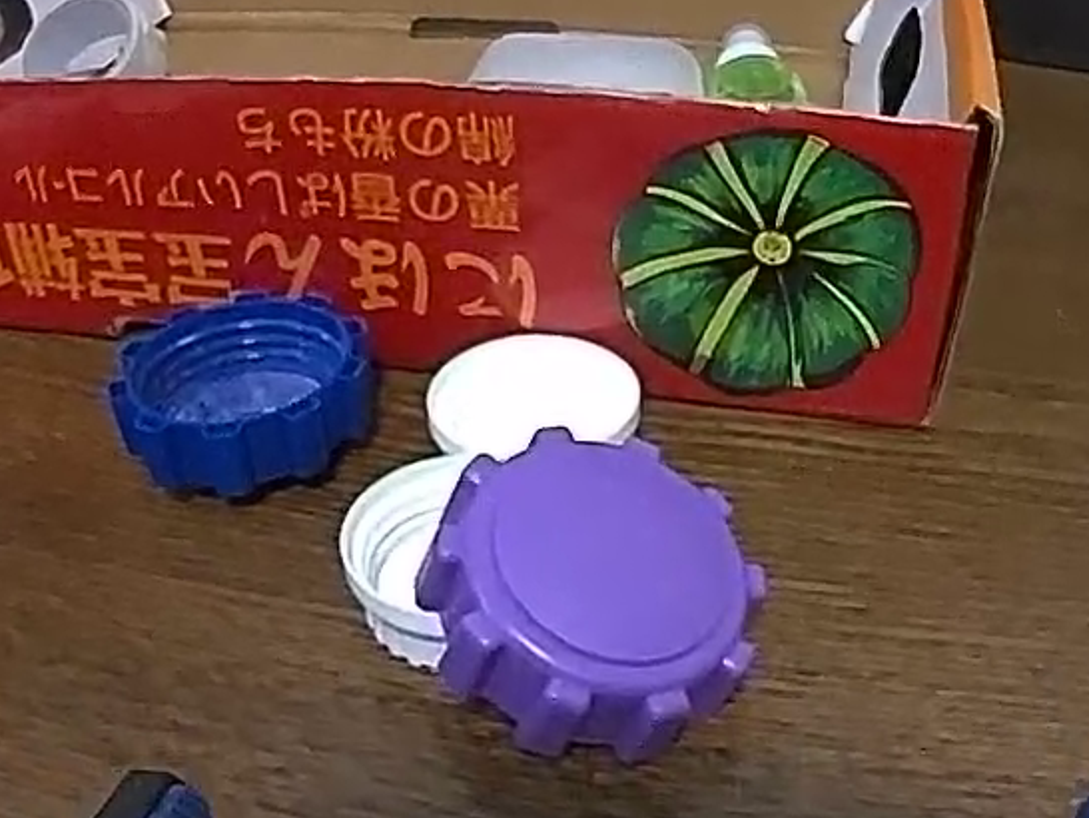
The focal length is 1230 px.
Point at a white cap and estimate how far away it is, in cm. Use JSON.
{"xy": [515, 390], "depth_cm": 23.4}
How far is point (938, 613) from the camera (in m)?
0.210
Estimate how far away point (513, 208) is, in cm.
23.2
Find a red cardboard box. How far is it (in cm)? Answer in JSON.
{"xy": [282, 128], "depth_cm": 22.8}
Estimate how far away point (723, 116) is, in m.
0.213
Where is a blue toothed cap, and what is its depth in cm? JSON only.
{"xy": [204, 415], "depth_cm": 23.7}
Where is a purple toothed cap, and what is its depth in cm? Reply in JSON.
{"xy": [591, 587], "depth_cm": 17.8}
